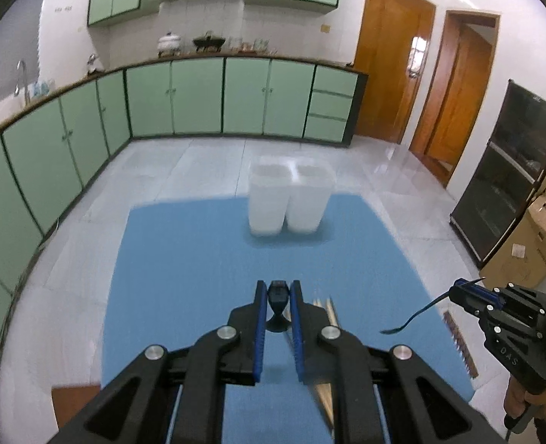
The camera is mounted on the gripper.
I'd like the distance from the camera to the spot at pixel (259,385). Report lengths in m. Just the number.
=> 0.24
Where in the image do you see any wooden doors, and how far from the camera (in m)?
=> (391,65), 1.93 meters
Guess how far the dark spoon at (279,306) is from the lens. Report lengths in m. Just the number.
=> 0.12
blue mat visible? Answer yes or no.
=> yes
